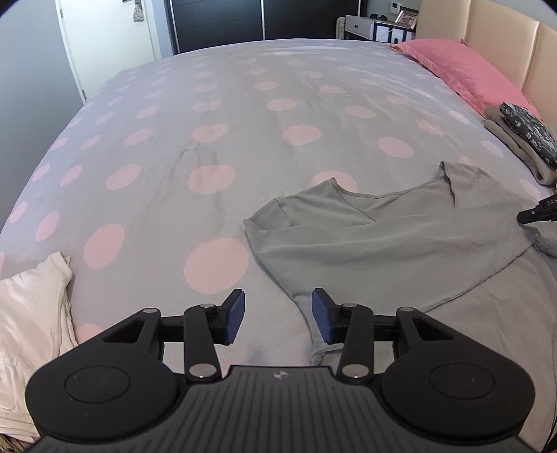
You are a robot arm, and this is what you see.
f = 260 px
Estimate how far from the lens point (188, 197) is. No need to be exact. Roughly 35 cm.
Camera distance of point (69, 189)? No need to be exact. Maybe 39 cm.
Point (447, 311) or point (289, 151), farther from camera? The more distant is point (289, 151).
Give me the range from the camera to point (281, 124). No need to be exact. Close to 48 cm.
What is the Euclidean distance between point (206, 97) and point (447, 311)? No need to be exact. It's about 69 cm.
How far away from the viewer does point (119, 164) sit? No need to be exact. Approximately 42 cm.
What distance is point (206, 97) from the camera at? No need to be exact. It's roughly 60 cm from the lens.
